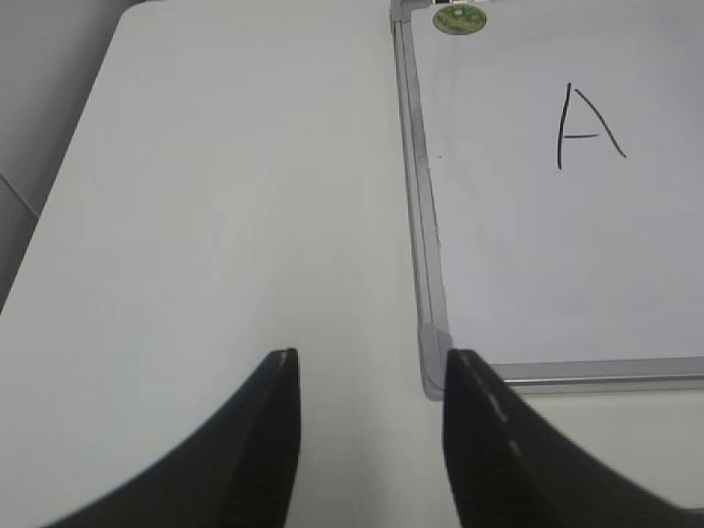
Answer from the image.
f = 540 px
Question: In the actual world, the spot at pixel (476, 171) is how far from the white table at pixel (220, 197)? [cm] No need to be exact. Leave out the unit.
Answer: 22

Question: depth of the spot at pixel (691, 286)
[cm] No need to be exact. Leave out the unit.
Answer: 37

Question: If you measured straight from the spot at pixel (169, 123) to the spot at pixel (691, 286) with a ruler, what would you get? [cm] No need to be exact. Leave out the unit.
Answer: 46

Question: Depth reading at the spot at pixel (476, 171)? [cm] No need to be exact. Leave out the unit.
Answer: 45

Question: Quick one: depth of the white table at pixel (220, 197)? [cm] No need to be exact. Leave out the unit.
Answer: 46

